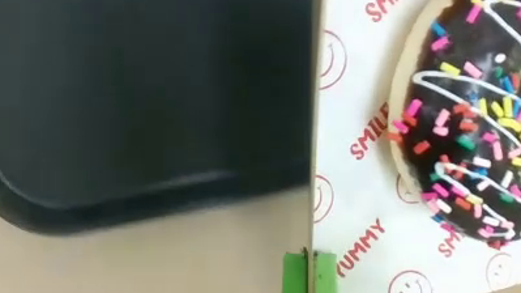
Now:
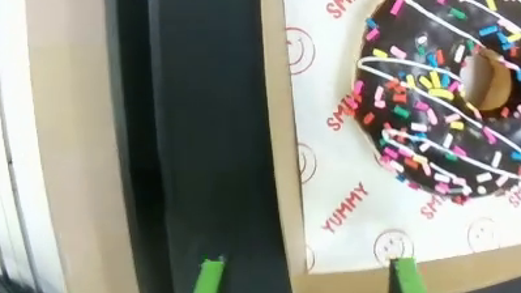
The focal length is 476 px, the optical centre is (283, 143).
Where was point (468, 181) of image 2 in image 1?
moved
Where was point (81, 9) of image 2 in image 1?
out of view
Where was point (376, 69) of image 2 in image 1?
moved
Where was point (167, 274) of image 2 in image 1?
out of view
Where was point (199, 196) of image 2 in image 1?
out of view
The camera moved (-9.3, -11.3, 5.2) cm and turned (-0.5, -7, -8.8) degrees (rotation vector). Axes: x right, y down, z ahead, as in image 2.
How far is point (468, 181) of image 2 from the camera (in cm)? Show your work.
In image 1: it moved, so can't triangulate
Depth ≈ 15.9 cm
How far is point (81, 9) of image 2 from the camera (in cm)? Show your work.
In image 1: out of view, so can't triangulate
Depth ≈ 16.2 cm
